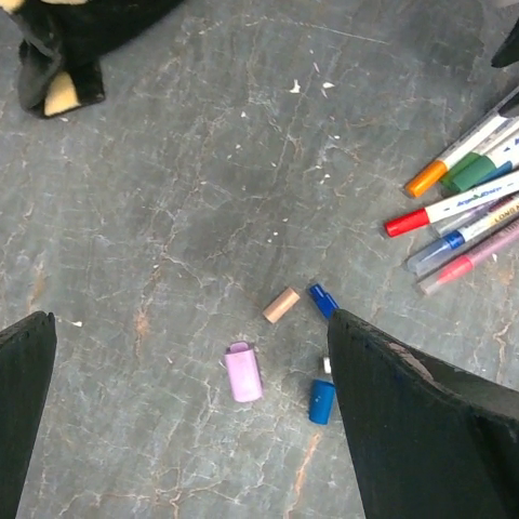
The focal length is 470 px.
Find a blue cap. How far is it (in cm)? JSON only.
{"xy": [320, 411], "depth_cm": 35.7}
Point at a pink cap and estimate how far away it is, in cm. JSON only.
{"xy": [240, 361], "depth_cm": 36.4}
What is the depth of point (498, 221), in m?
0.342
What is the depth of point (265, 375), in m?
0.378
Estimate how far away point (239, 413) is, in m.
0.381
